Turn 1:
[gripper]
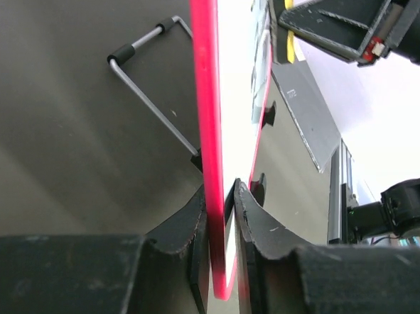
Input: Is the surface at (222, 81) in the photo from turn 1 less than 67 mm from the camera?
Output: No.
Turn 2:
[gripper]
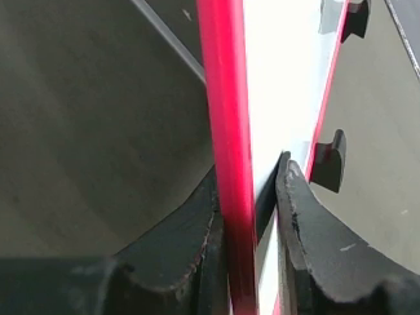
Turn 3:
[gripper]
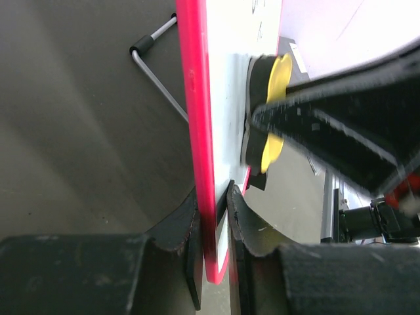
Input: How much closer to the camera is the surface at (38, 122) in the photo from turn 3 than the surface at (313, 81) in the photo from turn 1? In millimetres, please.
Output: 551 mm.
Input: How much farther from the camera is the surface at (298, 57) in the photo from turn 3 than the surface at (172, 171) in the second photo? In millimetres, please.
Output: 454 mm.
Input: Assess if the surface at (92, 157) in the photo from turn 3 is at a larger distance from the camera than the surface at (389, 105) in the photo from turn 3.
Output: Yes.
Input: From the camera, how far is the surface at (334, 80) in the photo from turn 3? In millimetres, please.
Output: 146 mm.
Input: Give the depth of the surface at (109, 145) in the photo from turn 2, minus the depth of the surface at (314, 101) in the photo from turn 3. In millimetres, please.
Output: 59 mm.
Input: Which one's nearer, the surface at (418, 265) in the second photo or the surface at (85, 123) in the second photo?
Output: The surface at (85, 123) in the second photo.
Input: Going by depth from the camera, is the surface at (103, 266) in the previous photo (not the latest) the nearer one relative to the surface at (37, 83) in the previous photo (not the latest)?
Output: Yes.
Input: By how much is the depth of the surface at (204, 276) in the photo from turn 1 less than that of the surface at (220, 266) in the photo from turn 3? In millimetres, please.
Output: 38 mm.
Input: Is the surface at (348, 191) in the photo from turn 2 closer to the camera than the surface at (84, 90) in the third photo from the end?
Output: No.
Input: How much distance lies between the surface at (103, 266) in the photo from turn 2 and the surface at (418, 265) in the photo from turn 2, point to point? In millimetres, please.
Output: 373 mm.
